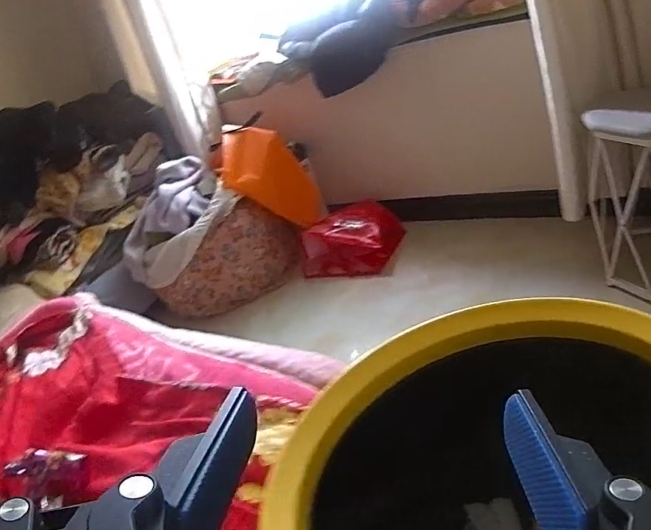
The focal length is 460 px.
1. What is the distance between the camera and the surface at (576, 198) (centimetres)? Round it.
About 101 cm.
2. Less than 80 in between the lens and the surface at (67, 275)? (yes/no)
Yes
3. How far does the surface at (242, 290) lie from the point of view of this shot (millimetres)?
1588 mm, roughly.
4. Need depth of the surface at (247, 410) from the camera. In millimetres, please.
The camera is 116 mm from the surface at (247, 410).
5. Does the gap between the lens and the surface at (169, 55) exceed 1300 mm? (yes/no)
Yes
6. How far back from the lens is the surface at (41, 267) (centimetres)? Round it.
It's roughly 155 cm from the lens.
